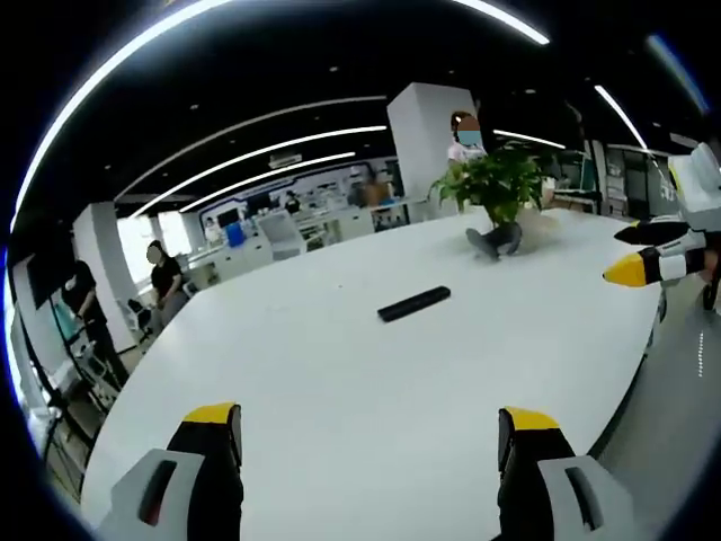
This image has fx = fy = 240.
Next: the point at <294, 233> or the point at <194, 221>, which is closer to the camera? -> That would be the point at <294, 233>.
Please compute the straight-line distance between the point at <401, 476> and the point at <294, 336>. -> 0.335 m or so.
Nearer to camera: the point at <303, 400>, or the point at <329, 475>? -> The point at <329, 475> sits closer.
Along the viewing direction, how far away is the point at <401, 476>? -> That's 0.170 m.
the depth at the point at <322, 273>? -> 0.774 m from the camera.
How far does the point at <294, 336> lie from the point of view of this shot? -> It's roughly 0.441 m from the lens.
